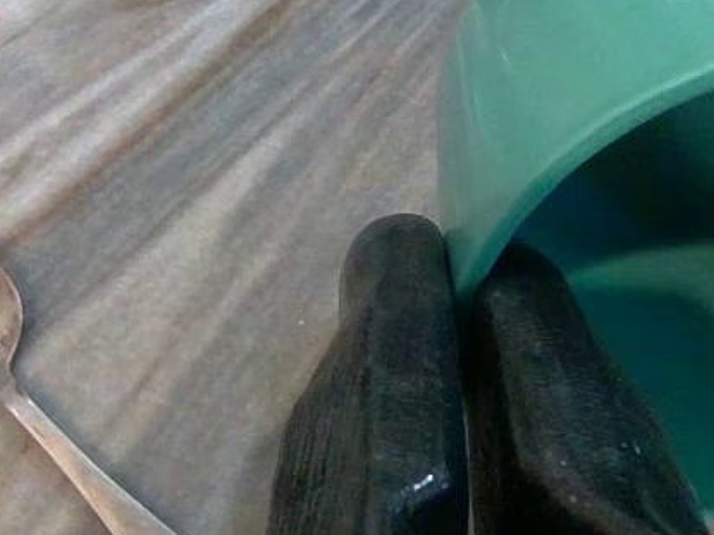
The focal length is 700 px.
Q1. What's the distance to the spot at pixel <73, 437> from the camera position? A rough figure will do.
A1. Approximately 18 cm

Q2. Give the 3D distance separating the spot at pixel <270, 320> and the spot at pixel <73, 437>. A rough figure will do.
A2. Approximately 6 cm

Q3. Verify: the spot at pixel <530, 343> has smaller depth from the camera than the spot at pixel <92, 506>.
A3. Yes

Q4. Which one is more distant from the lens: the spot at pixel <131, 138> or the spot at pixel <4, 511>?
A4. The spot at pixel <131, 138>

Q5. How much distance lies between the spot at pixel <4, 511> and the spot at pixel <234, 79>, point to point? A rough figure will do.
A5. Approximately 16 cm

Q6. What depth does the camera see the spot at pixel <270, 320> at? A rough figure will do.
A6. Approximately 20 cm

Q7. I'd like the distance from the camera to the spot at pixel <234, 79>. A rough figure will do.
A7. Approximately 26 cm

